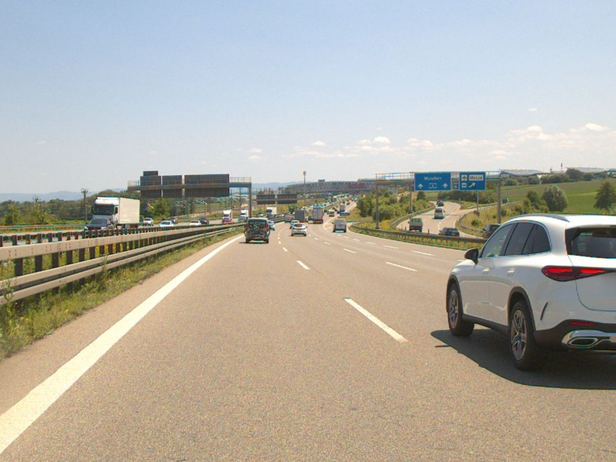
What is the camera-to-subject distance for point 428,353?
10389mm

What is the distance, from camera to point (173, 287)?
815 inches

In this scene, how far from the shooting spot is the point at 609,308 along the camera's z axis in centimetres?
752

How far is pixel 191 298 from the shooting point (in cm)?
1752

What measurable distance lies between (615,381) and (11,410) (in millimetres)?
5906

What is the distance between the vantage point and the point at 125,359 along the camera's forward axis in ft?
31.4

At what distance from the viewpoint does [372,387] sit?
823cm

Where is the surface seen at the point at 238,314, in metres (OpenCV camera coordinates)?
(-1.19, 1.36, 14.62)

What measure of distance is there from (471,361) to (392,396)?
2315 mm

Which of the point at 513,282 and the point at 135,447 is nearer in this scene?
the point at 135,447

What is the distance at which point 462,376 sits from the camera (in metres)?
8.90

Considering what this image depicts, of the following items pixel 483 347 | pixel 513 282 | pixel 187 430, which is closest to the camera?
pixel 187 430

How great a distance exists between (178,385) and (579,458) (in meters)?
3.83

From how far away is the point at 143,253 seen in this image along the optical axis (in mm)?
26589

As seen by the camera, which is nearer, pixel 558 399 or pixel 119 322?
pixel 558 399

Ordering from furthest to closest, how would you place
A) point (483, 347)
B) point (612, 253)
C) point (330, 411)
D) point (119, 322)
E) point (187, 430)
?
point (119, 322), point (483, 347), point (612, 253), point (330, 411), point (187, 430)

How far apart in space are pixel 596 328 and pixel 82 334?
684cm

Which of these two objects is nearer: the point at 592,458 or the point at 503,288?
the point at 592,458

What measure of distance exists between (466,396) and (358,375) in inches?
50.8

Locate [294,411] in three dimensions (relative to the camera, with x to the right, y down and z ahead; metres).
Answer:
(-0.11, 1.43, 7.16)

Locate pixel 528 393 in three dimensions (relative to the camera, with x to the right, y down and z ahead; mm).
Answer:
(2025, 1425, 8048)

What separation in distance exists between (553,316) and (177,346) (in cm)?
456

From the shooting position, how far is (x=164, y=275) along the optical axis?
83.3 feet
